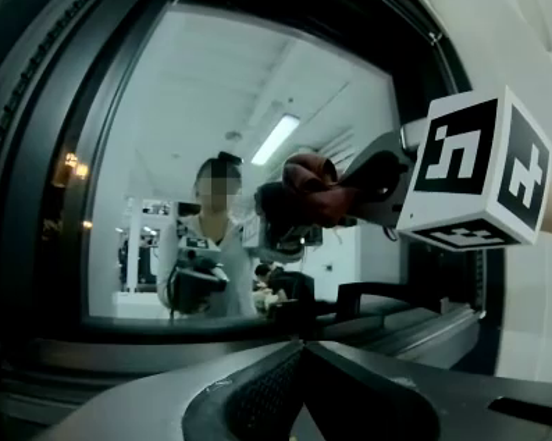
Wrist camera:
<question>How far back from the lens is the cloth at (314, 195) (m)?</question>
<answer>roughly 0.203 meters</answer>
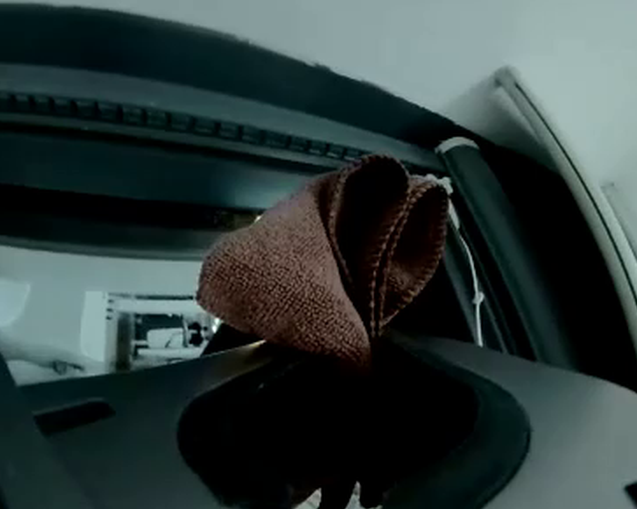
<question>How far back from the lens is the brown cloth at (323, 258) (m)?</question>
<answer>roughly 0.095 meters</answer>
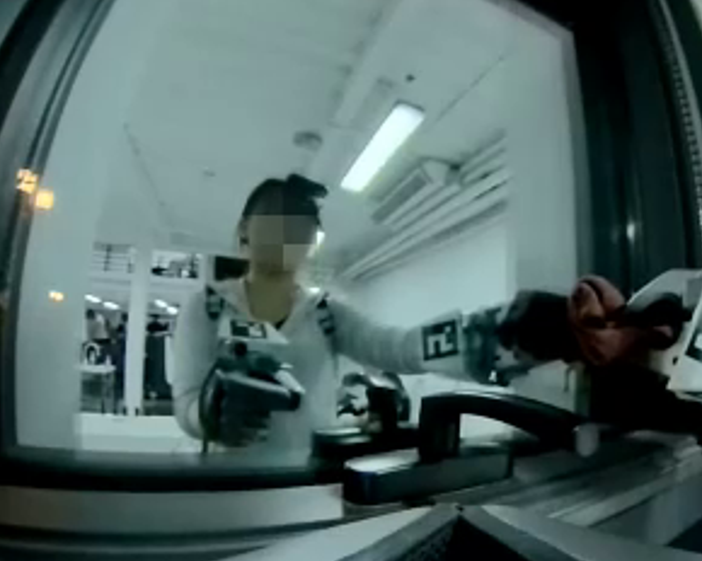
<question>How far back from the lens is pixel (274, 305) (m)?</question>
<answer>roughly 0.806 meters</answer>
